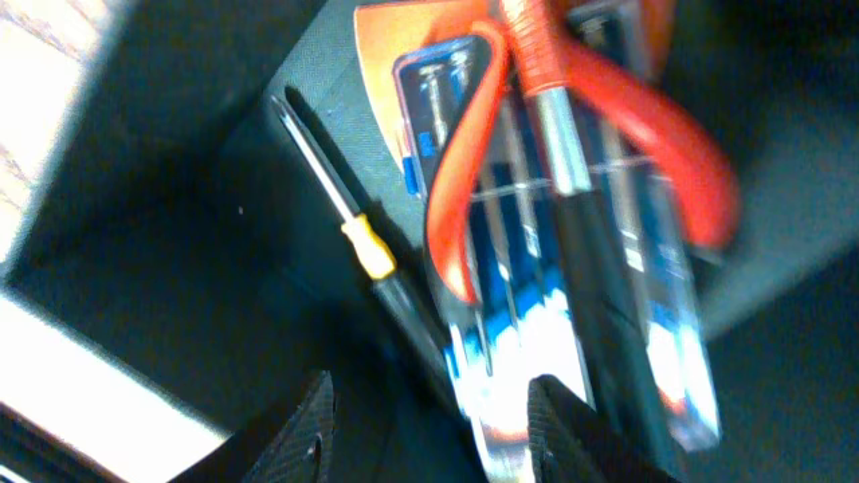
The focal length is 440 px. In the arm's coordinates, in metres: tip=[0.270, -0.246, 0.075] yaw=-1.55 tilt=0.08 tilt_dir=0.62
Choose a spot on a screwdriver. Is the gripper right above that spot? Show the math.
Screwdriver: at (395, 290)
Spot straight below the gripper: (441, 248)
Gap right in the picture ≈ -0.016 m
Gap up in the picture ≈ -0.012 m
Picture right, in the arm's axes = (cos(yaw), sin(yaw)) = (cos(-1.55), sin(-1.55)) = (0.021, -1.000)
Picture up, in the arm's axes = (-sin(yaw), cos(yaw)) = (1.000, 0.021)
Move = gap right × picture right + gap up × picture up = -0.016 × (0.021, -1.000) + (-0.012) × (1.000, 0.021) = (-0.012, 0.016) m
Goal = tip + move = (0.270, -0.246) + (-0.012, 0.016) = (0.258, -0.230) m
Length of the move = √((-0.012)² + 0.016²) = 0.02000 m
Lined up (within 0.02 m)? 0.02000 ≥ 0.02, so no
